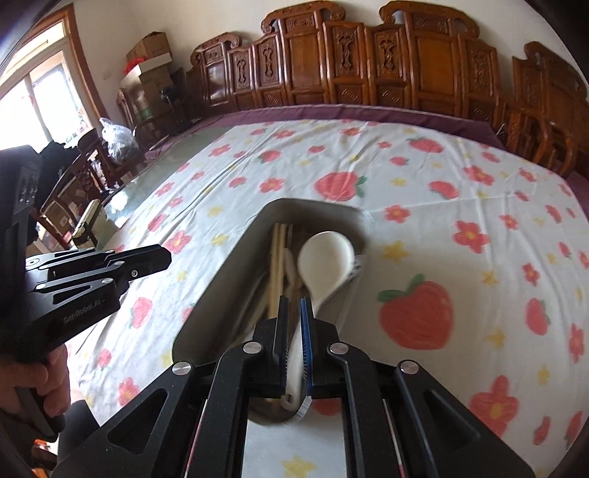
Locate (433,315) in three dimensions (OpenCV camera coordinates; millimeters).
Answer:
(136, 65, 184)

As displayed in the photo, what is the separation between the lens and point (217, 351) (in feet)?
0.667

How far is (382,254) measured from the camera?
242mm

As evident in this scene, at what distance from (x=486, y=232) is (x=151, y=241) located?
534 mm

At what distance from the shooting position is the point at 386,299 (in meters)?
0.207

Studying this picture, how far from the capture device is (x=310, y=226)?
26.5 centimetres

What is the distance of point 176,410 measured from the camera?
1.84 inches

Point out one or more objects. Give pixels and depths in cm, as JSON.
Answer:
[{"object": "white ceramic soup spoon", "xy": [324, 257], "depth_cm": 22.3}, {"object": "rectangular grey metal tray", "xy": [206, 313], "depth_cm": 19.3}]

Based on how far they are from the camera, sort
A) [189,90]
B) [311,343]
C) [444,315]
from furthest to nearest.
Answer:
[189,90], [444,315], [311,343]

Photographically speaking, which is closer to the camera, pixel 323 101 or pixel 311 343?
pixel 311 343

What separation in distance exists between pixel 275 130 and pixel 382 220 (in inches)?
17.06

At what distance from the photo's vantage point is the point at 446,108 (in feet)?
2.471

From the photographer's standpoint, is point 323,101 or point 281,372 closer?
point 281,372

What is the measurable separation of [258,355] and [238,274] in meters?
0.157

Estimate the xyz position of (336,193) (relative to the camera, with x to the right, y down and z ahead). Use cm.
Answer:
(6.4, -8.0, 32.7)

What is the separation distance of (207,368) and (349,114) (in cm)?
105.1

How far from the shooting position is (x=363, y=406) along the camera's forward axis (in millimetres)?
51

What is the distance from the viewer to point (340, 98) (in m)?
1.009
